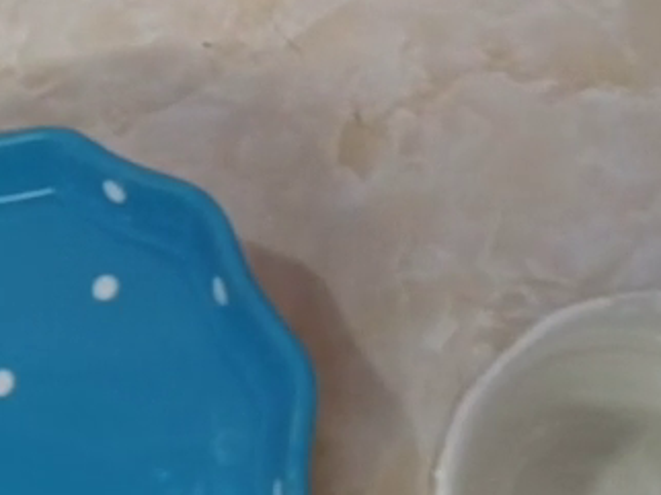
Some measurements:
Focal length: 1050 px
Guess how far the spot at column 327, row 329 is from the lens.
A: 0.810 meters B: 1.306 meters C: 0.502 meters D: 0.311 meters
D
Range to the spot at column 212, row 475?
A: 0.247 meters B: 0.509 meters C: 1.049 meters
A
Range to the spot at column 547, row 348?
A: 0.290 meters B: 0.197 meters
B
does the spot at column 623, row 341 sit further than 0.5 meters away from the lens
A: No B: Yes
A
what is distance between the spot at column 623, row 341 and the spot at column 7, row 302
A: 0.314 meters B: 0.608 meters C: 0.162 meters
C
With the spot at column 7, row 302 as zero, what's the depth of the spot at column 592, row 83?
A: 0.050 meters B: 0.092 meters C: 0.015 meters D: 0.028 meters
A
